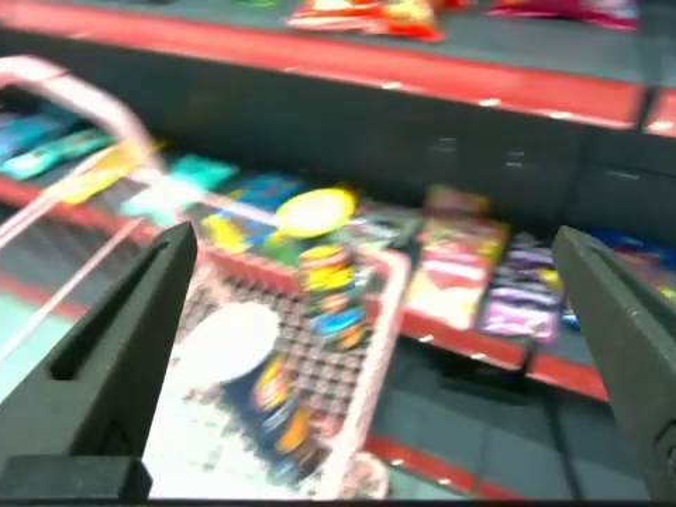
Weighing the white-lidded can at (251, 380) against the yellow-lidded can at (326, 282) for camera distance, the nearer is the white-lidded can.
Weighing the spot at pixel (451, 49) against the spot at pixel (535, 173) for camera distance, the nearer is the spot at pixel (451, 49).
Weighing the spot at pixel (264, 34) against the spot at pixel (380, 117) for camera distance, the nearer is the spot at pixel (264, 34).
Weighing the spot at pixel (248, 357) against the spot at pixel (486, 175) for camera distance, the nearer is the spot at pixel (248, 357).
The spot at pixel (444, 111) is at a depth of 822 millimeters.
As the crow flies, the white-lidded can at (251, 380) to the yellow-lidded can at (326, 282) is 174 millimeters.
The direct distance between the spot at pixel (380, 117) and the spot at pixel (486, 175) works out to 231 millimeters.
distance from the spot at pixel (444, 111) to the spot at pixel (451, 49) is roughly 358 millimeters
